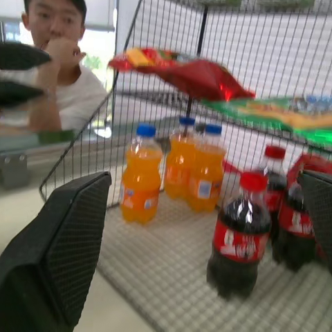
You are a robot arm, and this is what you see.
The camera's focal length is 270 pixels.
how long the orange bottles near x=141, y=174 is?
about 15.1 cm

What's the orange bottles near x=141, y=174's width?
about 5.6 cm

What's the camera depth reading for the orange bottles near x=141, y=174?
about 42.3 cm

